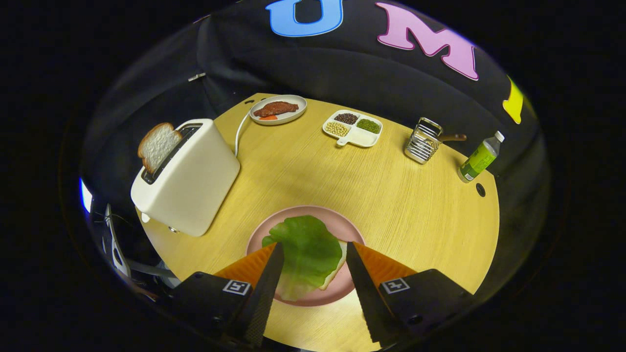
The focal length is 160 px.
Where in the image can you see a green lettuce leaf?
(307, 250)

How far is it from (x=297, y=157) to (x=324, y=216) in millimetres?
183

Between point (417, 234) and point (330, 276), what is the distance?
19.1cm

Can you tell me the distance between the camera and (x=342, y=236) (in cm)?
25.8

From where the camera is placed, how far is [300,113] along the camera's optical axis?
0.463 metres

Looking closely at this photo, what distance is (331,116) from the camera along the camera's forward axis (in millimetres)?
452

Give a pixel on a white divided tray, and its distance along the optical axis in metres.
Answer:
(359, 139), 0.397 metres

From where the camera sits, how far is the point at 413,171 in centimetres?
34.7

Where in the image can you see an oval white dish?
(298, 105)

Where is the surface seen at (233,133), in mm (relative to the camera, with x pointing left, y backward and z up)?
(280, -456, 187)

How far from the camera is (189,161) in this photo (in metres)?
0.196

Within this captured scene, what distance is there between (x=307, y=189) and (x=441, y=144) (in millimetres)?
471

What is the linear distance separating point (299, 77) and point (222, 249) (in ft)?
2.260

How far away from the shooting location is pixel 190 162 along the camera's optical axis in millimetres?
199

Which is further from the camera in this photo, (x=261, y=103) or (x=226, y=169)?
(x=261, y=103)

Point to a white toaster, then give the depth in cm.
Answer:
(196,181), 22.2 cm

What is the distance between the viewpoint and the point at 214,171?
0.263 meters

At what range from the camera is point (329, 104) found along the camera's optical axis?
53.6cm

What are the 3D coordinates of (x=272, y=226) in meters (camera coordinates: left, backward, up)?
(0.078, -0.261, -0.087)

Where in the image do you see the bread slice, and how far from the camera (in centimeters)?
(338, 271), 22.4 centimeters

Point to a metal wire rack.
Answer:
(423,141)

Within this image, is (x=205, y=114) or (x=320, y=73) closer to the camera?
(x=320, y=73)

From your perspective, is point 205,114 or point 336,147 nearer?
point 336,147
